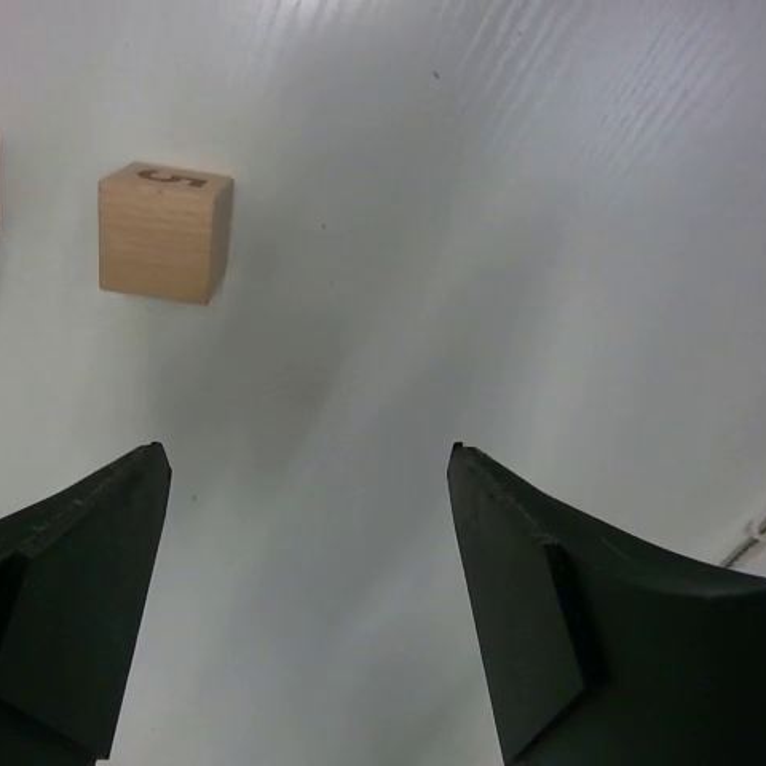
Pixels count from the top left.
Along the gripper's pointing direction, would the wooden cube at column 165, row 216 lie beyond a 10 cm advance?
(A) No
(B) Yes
(A)
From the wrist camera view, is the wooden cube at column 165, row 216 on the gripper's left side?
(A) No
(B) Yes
(B)
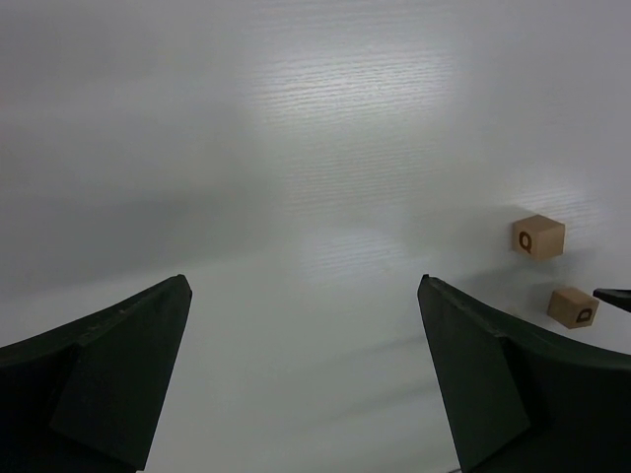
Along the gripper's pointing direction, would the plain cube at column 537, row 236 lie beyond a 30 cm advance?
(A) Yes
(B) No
(B)
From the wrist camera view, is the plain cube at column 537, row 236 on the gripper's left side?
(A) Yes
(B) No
(B)
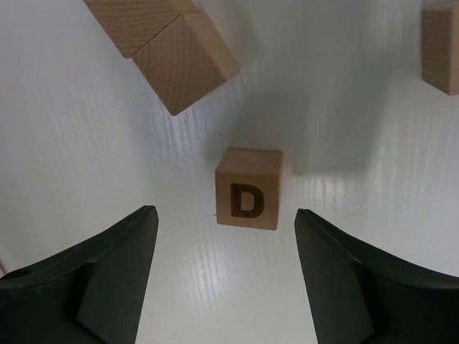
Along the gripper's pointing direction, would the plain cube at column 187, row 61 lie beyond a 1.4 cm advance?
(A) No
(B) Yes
(B)
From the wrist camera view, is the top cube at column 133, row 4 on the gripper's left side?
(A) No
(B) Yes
(B)
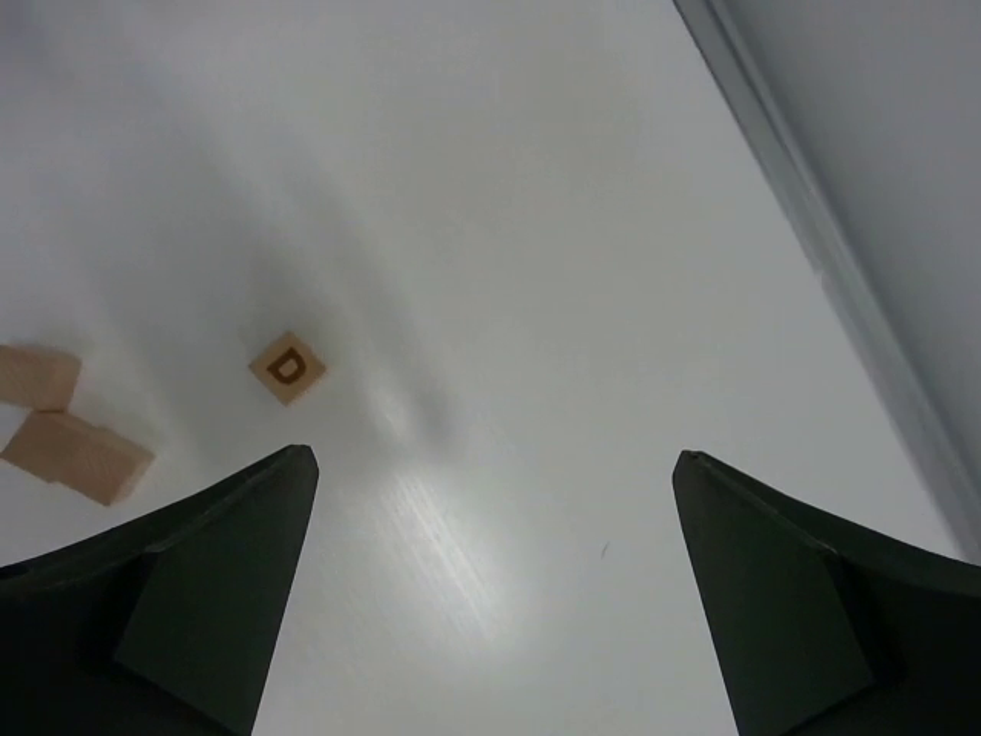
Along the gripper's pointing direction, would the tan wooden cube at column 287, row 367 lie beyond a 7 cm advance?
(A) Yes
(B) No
(A)
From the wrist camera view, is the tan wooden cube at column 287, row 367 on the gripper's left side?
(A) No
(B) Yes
(B)
